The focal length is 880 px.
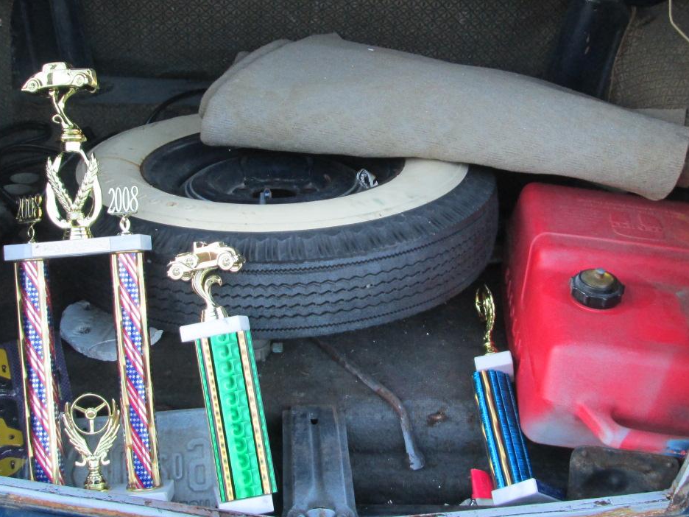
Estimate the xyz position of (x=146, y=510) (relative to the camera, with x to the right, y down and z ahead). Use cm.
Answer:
(-23, 30, 104)

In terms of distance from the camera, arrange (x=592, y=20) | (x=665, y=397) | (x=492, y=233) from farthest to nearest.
(x=592, y=20), (x=492, y=233), (x=665, y=397)

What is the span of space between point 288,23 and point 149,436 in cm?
121

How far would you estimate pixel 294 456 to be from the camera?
135 cm

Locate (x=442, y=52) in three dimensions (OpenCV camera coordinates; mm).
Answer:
(241, -506, 2156)

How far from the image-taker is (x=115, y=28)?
6.95 ft

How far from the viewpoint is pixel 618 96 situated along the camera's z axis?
2048 millimetres

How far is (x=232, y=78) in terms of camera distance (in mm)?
1744

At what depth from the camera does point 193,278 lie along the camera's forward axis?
4.20ft

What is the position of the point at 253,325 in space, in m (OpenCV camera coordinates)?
(-0.14, 0.10, 1.38)

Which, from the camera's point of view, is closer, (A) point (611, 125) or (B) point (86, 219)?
(B) point (86, 219)

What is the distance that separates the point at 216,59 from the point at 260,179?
0.47 metres

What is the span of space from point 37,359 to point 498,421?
2.35 feet

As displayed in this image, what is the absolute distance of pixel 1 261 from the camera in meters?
1.77

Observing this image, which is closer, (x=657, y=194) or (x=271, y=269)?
(x=271, y=269)

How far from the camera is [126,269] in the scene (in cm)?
127

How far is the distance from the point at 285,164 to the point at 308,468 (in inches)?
30.1

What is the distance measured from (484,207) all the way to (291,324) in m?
0.43

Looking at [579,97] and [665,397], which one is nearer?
[665,397]

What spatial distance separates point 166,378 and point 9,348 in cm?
30

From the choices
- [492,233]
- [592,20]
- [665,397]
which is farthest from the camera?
[592,20]

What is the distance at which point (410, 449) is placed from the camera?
1474mm

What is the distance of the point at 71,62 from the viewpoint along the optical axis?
2098 mm
